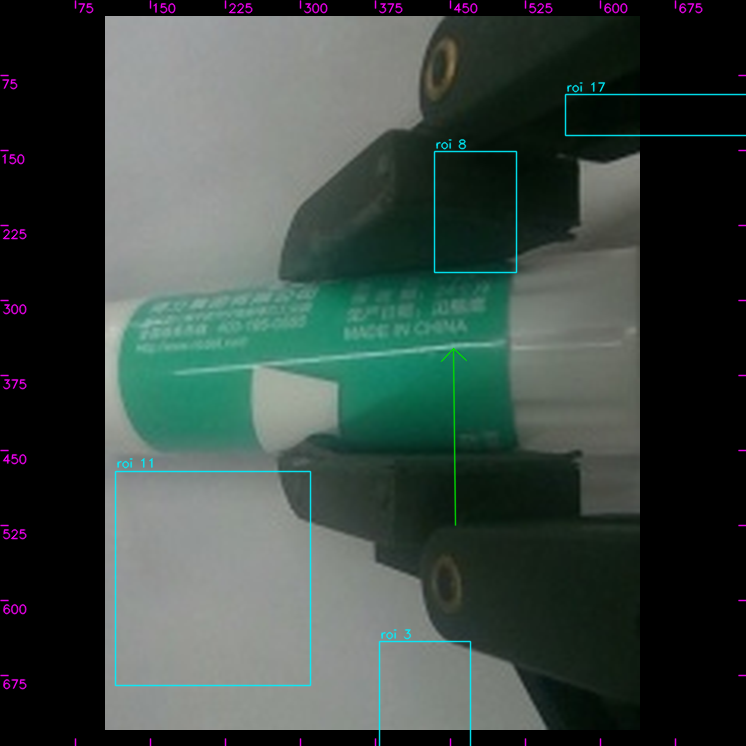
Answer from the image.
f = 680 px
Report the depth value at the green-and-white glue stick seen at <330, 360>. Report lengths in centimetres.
8.2 centimeters
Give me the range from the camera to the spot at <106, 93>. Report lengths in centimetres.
13.4 centimeters
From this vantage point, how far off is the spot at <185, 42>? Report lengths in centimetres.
12.8 centimeters
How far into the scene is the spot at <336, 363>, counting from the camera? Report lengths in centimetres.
8.2 centimeters
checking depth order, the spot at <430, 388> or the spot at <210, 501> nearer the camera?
The spot at <430, 388>
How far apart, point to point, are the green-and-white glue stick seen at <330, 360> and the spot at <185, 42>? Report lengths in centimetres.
8.0 centimeters
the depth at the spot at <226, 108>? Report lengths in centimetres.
12.4 centimeters
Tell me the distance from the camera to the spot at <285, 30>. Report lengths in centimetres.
12.0 centimeters
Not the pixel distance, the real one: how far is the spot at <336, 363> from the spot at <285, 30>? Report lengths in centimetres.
7.0 centimeters
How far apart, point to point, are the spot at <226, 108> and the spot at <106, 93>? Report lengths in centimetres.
2.9 centimeters
